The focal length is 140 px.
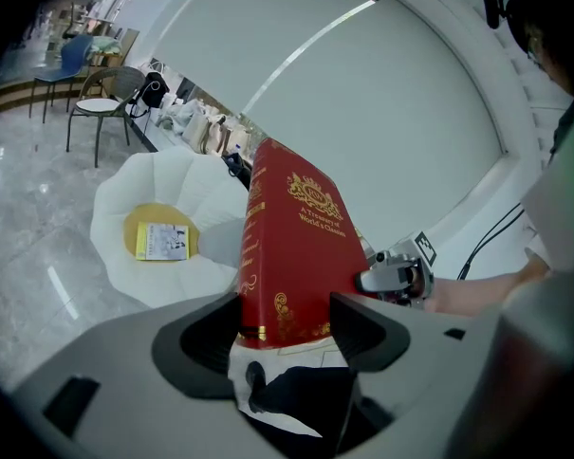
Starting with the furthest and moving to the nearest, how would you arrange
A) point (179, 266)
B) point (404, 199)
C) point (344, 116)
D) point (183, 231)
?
1. point (404, 199)
2. point (344, 116)
3. point (183, 231)
4. point (179, 266)

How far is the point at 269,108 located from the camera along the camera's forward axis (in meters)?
0.828

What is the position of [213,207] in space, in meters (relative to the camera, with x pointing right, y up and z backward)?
(-0.392, 0.119, -0.712)

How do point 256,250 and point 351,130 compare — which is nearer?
point 256,250

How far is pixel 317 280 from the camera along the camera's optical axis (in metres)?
0.103

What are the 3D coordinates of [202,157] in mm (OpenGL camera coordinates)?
(-481, 410, -693)

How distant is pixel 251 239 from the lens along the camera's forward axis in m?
0.096

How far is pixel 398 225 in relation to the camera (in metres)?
1.013

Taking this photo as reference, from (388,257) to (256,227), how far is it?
239 mm

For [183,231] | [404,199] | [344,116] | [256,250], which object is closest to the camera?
[256,250]

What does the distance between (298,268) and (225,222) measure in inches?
27.85

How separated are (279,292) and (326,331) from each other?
5.0 centimetres

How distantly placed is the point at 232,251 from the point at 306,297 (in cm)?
65.7

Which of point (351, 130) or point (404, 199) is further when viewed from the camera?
point (404, 199)

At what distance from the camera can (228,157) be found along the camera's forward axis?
0.800 metres

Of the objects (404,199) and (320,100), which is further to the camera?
(404,199)

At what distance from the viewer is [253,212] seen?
104mm

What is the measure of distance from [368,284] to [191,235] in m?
0.837

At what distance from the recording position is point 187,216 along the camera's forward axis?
0.744 meters

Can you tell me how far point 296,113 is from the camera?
81.5 cm

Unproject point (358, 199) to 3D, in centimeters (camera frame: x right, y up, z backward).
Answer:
(53.3, 22.3, -99.9)

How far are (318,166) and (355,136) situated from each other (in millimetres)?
331

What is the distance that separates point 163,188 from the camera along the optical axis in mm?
640
